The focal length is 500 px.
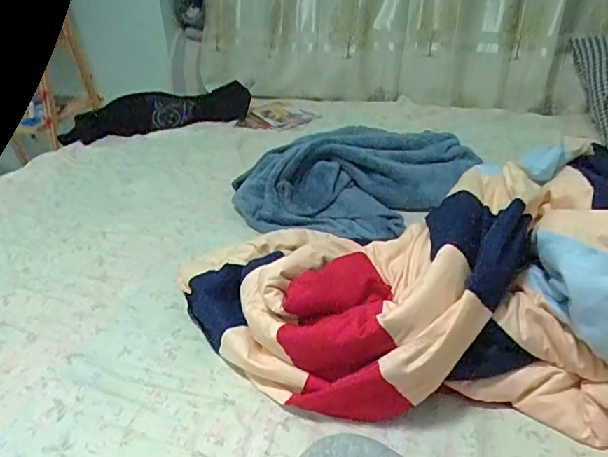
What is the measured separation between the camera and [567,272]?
577 mm

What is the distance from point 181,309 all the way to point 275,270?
0.789 feet

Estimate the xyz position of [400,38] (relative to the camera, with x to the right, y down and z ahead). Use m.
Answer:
(0.292, -0.577, 1.511)

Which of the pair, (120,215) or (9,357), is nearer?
(9,357)

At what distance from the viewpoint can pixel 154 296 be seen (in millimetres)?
855

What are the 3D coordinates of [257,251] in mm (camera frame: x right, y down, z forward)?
(-80, 40, 859)

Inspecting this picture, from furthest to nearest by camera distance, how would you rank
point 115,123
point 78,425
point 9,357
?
point 115,123 > point 9,357 > point 78,425

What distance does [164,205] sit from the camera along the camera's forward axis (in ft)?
3.77

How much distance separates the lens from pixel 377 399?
600mm

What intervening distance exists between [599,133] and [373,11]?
0.74m

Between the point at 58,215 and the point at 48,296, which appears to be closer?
the point at 48,296

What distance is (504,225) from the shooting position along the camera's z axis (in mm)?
665

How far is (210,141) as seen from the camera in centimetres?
151.8

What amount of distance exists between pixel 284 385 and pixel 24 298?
509 millimetres

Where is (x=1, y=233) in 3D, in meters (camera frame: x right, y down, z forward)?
(-0.630, 0.011, 1.038)

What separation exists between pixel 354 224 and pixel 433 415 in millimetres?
464

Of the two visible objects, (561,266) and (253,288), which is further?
(253,288)

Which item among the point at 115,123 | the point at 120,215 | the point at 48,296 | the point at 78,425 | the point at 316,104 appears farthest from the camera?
the point at 316,104

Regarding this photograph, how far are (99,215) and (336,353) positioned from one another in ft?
2.43

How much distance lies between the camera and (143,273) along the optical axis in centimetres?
92.1

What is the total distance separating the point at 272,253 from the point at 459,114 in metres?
0.93

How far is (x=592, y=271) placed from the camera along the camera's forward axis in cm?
55.3

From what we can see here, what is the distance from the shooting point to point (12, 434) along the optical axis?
0.63 meters
